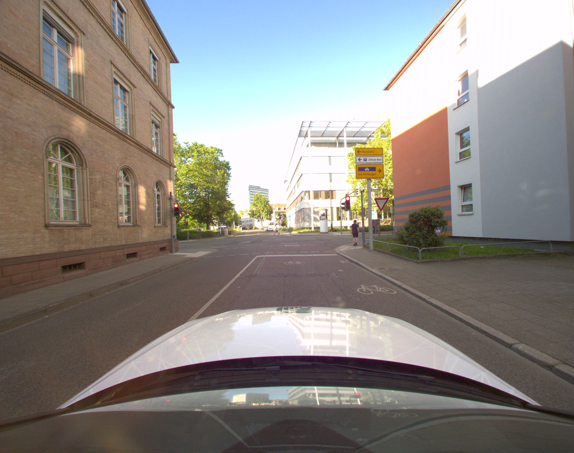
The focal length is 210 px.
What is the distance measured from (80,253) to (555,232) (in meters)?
16.5

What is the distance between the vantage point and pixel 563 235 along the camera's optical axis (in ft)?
24.1

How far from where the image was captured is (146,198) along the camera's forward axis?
11714 mm

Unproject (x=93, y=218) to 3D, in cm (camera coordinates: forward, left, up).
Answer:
(807, 743, 26)

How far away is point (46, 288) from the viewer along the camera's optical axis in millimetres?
6018

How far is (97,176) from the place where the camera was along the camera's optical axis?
27.4 feet

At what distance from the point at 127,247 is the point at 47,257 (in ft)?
11.6

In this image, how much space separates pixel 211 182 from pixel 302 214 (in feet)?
74.0

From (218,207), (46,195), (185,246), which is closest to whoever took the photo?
(46,195)

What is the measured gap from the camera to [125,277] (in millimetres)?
7348

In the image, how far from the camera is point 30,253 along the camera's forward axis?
5909mm

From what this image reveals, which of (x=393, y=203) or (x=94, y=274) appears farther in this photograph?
(x=393, y=203)

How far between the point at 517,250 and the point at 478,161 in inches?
183

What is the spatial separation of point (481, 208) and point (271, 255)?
34.0 feet

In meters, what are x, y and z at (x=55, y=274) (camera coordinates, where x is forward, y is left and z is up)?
(6.47, 7.11, -1.48)

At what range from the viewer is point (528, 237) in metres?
8.36

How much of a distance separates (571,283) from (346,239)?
671 inches

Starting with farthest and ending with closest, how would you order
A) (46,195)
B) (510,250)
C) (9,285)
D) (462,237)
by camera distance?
(462,237) > (510,250) > (46,195) > (9,285)

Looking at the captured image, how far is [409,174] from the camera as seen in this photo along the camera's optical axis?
15.2m

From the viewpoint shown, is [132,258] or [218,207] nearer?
[132,258]

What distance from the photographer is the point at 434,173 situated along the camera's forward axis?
12914mm

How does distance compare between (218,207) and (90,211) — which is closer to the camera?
(90,211)

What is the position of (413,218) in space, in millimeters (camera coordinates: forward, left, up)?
(9179, -5239, 293)
